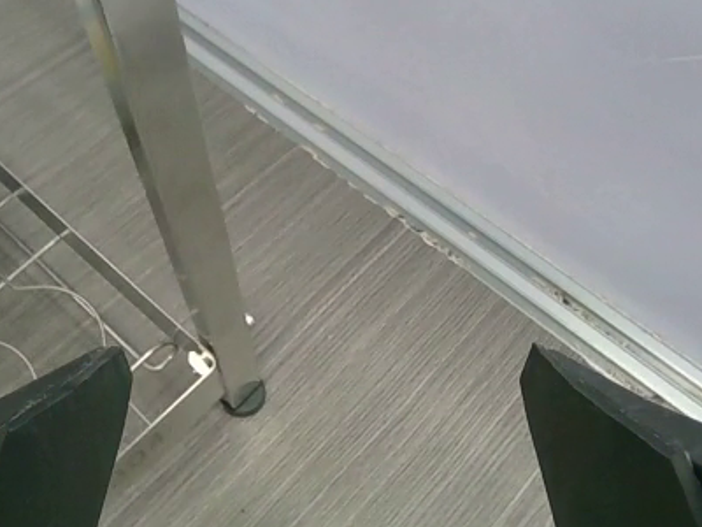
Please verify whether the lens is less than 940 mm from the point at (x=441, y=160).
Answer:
Yes
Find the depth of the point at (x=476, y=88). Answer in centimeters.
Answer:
39.6 cm
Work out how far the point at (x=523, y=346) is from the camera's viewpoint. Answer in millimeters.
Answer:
367 mm
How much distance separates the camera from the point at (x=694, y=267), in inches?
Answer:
14.4 in
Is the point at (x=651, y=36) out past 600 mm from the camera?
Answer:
No
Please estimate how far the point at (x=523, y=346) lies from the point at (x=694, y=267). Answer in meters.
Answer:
0.099 m
